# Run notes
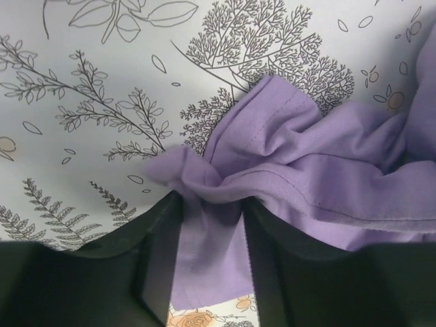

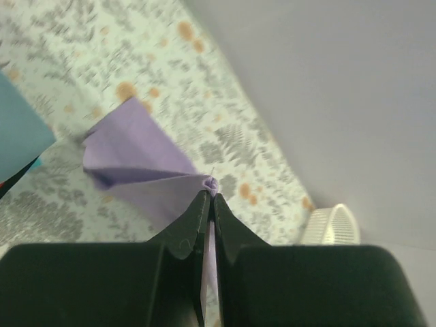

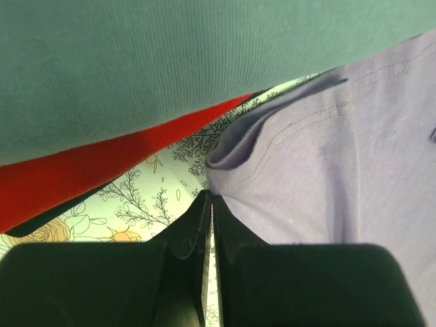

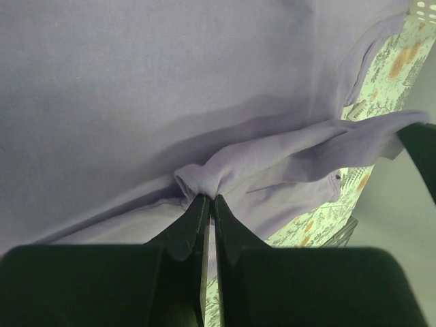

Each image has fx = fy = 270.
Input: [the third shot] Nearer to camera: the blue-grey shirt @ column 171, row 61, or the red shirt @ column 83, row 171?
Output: The closer one is the blue-grey shirt.
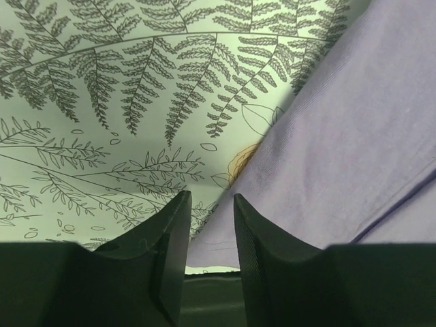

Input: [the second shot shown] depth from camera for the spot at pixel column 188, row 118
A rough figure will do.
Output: Roughly 556 millimetres from the viewpoint.
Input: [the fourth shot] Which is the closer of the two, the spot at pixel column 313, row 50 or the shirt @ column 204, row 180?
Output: The shirt @ column 204, row 180 is closer.
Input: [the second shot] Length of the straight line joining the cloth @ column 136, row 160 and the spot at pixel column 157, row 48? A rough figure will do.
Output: 221 millimetres or so.
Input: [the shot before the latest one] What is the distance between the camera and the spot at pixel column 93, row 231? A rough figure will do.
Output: Roughly 144 millimetres.
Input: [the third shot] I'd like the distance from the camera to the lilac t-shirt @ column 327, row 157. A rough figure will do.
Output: Somewhere near 160 millimetres.
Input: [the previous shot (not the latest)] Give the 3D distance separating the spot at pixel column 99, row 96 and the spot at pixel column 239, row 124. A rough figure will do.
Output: About 97 millimetres apart.
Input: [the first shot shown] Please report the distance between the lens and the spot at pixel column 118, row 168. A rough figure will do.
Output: Estimated at 135 millimetres.
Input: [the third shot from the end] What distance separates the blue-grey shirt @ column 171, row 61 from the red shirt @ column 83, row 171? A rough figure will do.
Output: They're about 61 millimetres apart.
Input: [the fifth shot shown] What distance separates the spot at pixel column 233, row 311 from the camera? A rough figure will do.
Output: Roughly 282 millimetres from the viewpoint.
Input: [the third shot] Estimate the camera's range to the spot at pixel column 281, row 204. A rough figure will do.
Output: It's 173 millimetres away.
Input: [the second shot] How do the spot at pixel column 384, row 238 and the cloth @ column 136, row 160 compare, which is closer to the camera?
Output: The cloth @ column 136, row 160 is closest.
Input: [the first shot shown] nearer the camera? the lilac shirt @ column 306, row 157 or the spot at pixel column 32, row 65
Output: It's the spot at pixel column 32, row 65.
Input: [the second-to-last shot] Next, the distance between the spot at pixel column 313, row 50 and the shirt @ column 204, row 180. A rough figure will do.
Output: Somewhere around 138 millimetres.
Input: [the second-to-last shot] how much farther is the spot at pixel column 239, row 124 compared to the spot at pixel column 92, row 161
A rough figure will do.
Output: Close to 58 millimetres.
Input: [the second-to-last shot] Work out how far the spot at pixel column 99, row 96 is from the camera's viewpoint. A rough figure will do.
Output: 115 millimetres from the camera.
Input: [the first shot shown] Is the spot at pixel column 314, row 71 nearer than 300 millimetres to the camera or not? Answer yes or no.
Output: yes
